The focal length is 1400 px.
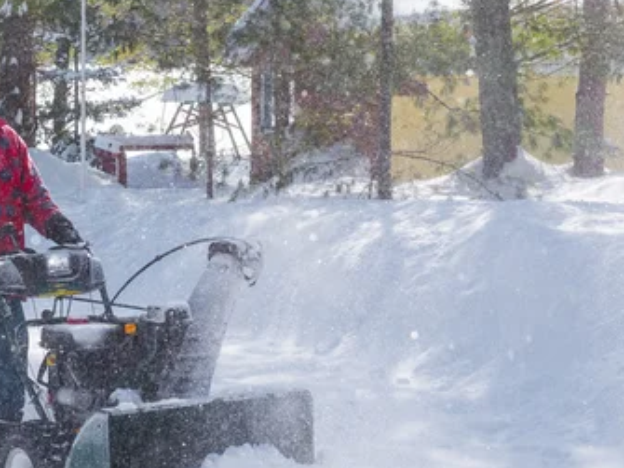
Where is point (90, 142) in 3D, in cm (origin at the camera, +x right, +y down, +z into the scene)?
(-428, -176, 2695)

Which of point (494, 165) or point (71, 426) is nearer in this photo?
point (71, 426)

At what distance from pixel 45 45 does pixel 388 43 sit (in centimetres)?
1270

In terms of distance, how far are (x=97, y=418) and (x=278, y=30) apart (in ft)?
37.7

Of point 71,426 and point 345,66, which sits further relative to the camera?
point 345,66

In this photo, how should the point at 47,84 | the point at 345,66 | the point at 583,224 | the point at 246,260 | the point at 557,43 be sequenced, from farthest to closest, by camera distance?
the point at 47,84
the point at 557,43
the point at 345,66
the point at 583,224
the point at 246,260

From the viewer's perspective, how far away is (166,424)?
491 cm

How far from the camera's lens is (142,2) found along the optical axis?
62.0 feet

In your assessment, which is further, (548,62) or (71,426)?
(548,62)

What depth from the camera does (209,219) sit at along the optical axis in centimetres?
1339

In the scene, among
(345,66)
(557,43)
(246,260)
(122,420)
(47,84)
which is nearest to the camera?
(122,420)

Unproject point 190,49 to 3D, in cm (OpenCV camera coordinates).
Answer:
(-148, -225, 1713)

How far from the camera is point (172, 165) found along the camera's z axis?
20489 mm

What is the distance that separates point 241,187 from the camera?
1579cm

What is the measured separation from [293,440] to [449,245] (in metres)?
4.68

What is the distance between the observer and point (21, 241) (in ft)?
19.8

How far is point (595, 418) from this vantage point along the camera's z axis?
6.83m

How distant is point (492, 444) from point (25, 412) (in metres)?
2.41

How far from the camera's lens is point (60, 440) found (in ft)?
16.8

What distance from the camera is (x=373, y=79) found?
15305mm

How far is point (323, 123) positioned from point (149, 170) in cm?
1259

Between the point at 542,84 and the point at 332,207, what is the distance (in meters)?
6.75

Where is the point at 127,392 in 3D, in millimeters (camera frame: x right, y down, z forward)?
(-719, 617, 5424)
